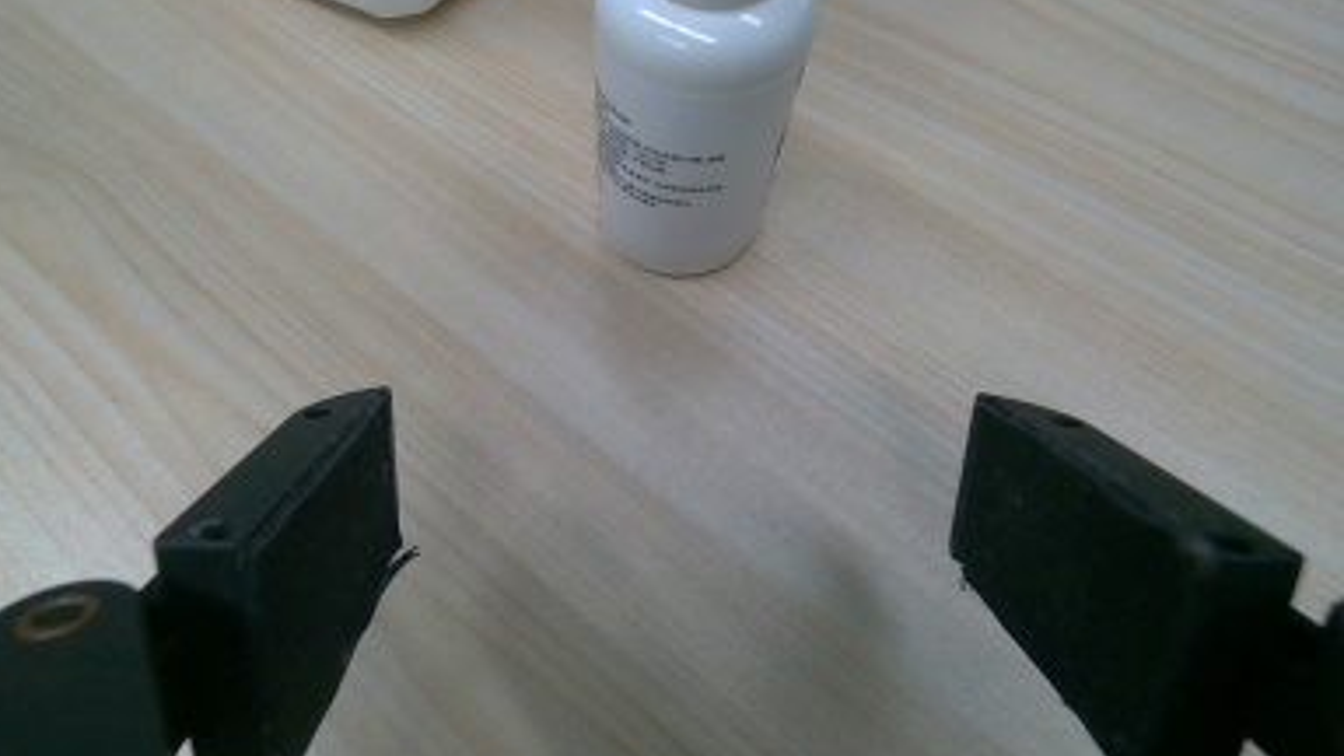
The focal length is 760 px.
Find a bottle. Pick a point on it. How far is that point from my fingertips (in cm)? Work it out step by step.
Where the fingertips would meet: at (661, 418), depth ≈ 11.2 cm
Bottle: at (708, 15), depth ≈ 9.8 cm
Ahead = object depth − fingertip depth = 9.8 − 11.2 = -1.4 cm
Right of the fingertips ≈ 0.5 cm
Down from the fingertips ≈ -5.3 cm
Straight-line distance = √(ahead² + right² + down²) = √((-1.4)² + 0.5² + (-5.3)²) = 5.5 cm
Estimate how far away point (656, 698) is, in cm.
11.1
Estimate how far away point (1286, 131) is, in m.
0.158
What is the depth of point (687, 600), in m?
0.117
